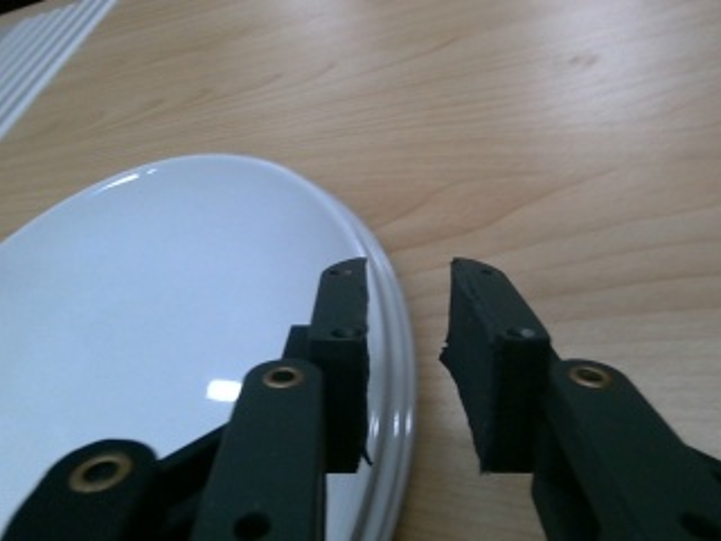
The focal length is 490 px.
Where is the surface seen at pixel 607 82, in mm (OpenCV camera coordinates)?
(94, -72, 185)

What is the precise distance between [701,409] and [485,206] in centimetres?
8.8

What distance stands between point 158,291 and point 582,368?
159 mm

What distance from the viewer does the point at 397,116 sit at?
0.711 feet

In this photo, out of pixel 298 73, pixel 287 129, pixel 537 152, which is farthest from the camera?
pixel 298 73

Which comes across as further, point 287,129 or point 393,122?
point 287,129

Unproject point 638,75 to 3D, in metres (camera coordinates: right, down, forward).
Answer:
(0.105, -0.073, 0.181)

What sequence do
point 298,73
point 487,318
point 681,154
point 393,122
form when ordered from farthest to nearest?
point 298,73
point 393,122
point 681,154
point 487,318

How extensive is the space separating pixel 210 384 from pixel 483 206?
0.11 m

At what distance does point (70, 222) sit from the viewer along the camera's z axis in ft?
0.69

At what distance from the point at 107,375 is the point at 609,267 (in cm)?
17.4

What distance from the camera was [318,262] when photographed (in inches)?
6.38

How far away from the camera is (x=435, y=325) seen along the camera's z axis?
15.0cm

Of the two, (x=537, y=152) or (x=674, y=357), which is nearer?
(x=674, y=357)

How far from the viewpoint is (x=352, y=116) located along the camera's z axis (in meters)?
0.23

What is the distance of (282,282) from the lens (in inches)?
6.57

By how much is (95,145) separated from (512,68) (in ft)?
0.81

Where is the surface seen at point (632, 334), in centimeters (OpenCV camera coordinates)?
(7.3, 1.7, 13.0)

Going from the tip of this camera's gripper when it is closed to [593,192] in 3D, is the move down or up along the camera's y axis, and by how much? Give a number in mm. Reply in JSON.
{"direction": "up", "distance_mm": 32}

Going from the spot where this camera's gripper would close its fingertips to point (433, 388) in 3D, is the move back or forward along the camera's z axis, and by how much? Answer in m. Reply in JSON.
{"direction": "forward", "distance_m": 0.025}

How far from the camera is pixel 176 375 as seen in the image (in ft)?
0.55

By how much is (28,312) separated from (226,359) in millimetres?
99

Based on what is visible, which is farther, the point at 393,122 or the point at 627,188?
the point at 393,122

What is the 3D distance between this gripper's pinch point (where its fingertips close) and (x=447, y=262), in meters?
0.06

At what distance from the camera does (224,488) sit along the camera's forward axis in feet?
0.17

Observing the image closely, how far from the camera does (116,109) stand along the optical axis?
0.32 meters

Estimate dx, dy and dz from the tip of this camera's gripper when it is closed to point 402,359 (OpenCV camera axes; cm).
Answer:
(0.0, 1.7, 1.5)
